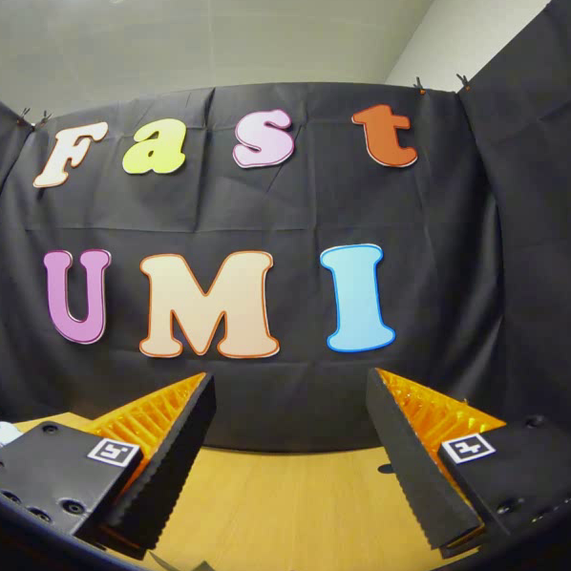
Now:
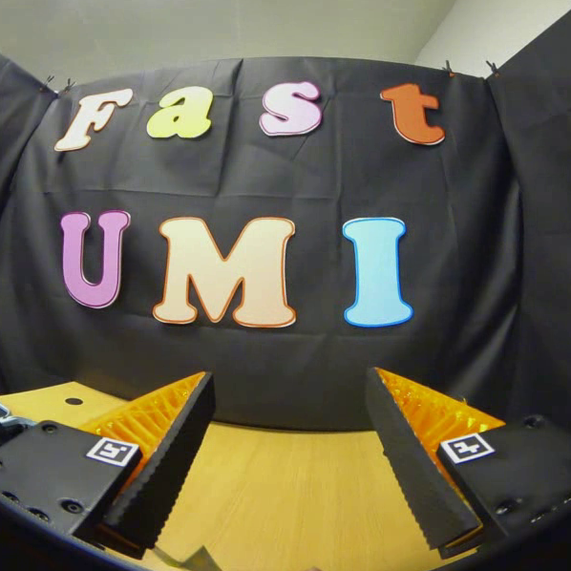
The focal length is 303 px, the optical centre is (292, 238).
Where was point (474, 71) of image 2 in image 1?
[444, 85]
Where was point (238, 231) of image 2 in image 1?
[217, 266]
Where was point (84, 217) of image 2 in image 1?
[66, 255]
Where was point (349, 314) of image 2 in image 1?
[332, 341]
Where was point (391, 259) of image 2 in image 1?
[370, 284]
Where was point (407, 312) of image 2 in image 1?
[389, 335]
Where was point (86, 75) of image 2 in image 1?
[62, 107]
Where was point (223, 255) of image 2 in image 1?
[204, 290]
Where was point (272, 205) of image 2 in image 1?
[249, 238]
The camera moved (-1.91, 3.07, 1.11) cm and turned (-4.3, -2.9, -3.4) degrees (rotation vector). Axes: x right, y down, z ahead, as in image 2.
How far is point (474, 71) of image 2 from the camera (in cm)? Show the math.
Same point in image 1: (444, 85)
Lens distortion: too large to triangulate
Estimated depth ~ 107.7 cm
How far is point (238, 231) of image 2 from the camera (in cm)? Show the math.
Same point in image 1: (217, 266)
Lens distortion: small
Without the rotation = (217, 266) rotated by (4.3, 2.9, 3.4) degrees = (232, 239)
Parallax in y = 239 - 231 = 8 px, too small to triangulate
Estimated depth ~ 76.3 cm
